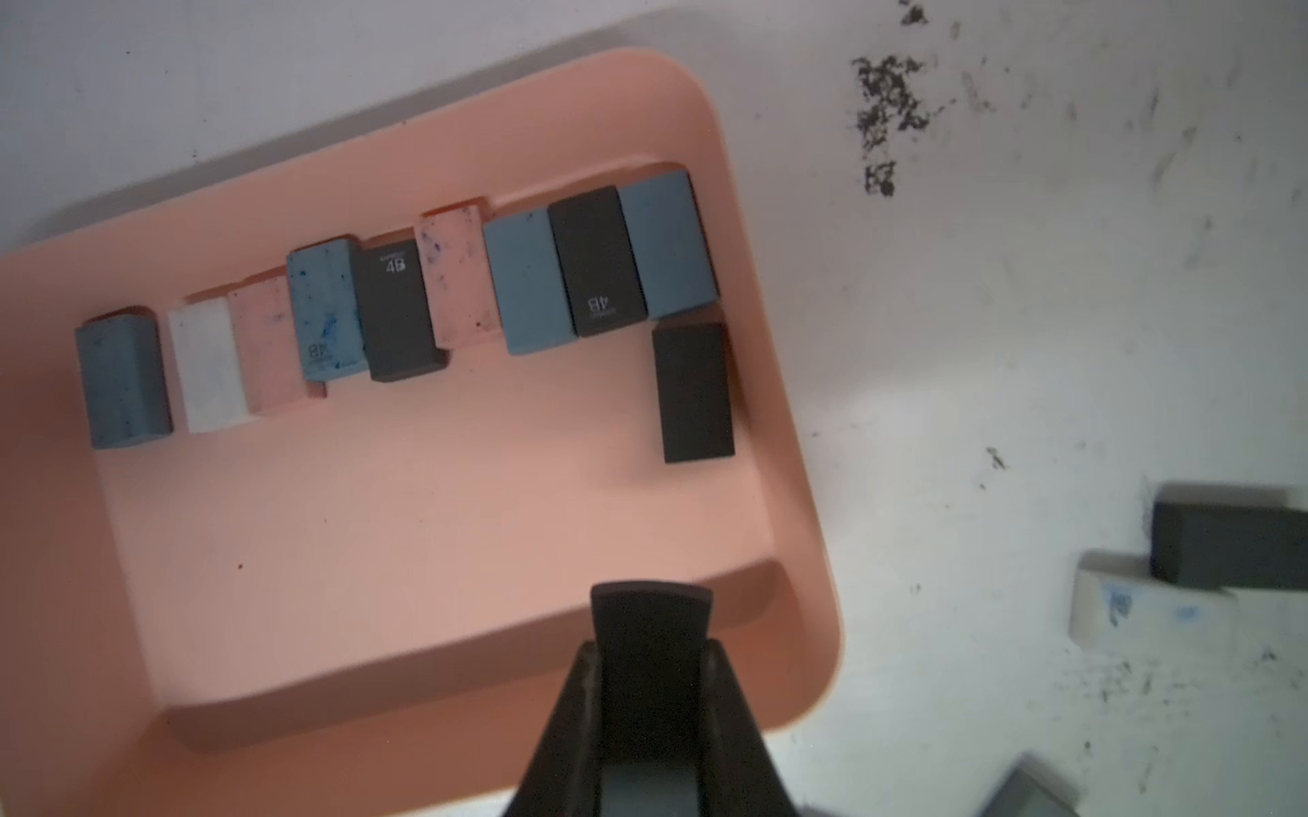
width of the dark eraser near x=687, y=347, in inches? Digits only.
0.9

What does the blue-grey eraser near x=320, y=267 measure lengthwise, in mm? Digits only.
46

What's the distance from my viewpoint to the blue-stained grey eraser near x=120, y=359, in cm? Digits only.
17.1

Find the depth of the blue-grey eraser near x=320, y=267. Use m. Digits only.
0.166

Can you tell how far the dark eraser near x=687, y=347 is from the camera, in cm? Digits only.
15.8

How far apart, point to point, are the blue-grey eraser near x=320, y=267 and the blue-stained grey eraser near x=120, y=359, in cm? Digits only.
8.5

